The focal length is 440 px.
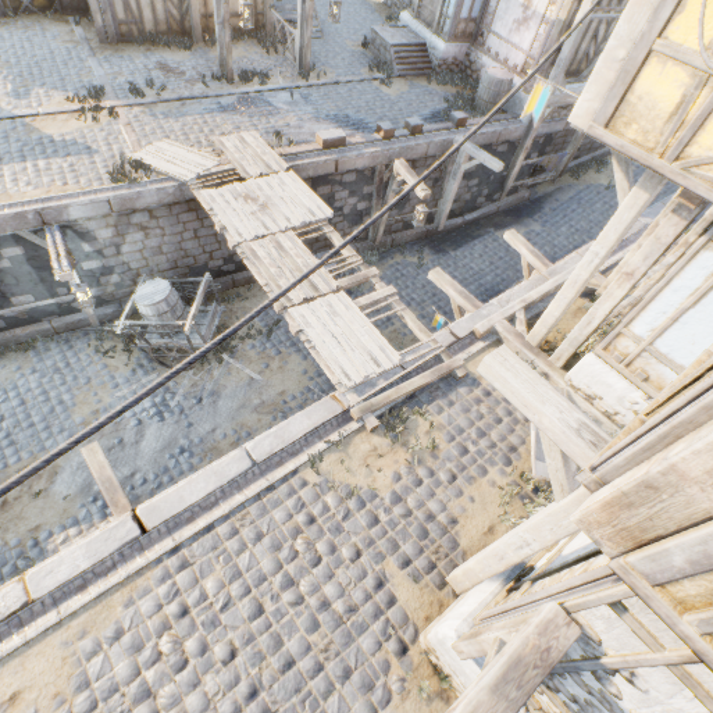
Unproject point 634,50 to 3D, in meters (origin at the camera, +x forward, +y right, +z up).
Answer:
(5.34, 3.08, 3.40)

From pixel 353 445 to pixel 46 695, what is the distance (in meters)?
4.90

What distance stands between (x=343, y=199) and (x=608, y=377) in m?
9.14

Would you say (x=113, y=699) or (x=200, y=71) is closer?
(x=113, y=699)

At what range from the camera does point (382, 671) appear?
5.35 meters

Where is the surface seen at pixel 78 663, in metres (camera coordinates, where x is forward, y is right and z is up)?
(4.87, -3.27, -3.61)

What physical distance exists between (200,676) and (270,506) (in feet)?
7.11

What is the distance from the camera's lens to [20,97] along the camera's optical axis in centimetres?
1217

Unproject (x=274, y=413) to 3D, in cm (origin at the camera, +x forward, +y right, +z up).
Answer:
(1104, -210, -147)

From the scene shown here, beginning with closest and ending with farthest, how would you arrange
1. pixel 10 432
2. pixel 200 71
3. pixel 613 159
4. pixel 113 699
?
1. pixel 113 699
2. pixel 613 159
3. pixel 10 432
4. pixel 200 71

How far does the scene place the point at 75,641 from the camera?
4.99 metres

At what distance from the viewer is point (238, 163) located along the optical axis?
1123 cm

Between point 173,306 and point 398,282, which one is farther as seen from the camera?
point 398,282

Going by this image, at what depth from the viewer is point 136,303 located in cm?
1031

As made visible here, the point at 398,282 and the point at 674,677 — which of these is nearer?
the point at 674,677

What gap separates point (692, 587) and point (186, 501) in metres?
5.66

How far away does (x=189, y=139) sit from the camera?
39.7 feet

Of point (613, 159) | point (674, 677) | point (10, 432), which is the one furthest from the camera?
point (10, 432)

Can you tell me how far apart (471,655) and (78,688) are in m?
4.42

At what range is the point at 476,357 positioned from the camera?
880 cm

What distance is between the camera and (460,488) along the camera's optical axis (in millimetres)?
7046

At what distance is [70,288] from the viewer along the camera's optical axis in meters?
11.0

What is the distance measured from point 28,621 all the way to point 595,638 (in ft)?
20.0
